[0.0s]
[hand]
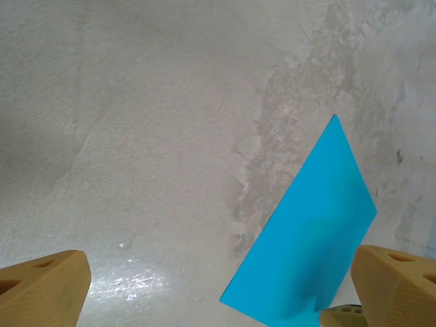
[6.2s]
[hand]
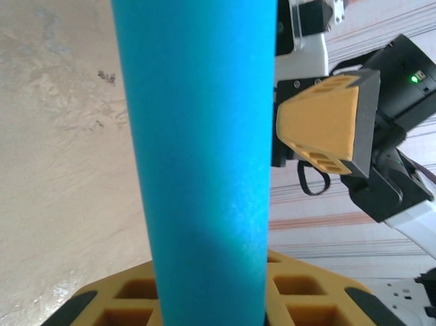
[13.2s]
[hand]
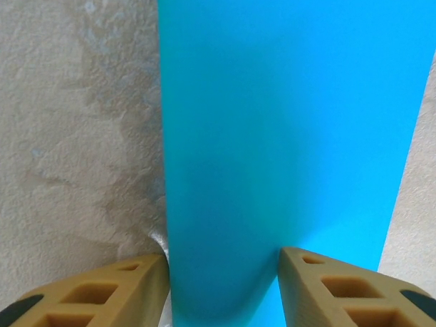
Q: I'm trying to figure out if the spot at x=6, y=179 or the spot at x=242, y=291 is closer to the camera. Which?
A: Should be the spot at x=6, y=179.
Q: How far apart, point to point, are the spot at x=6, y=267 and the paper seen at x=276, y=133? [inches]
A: 3.4 inches or so.
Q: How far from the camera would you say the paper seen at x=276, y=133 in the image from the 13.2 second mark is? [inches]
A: 3.2 inches from the camera.
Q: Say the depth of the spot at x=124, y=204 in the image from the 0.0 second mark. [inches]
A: Estimated at 5.7 inches.
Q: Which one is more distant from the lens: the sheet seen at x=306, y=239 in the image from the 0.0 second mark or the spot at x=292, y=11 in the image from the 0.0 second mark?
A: The sheet seen at x=306, y=239 in the image from the 0.0 second mark, by depth.
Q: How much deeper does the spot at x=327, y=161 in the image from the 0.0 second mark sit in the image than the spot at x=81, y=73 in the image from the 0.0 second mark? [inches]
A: Close to 5.6 inches.
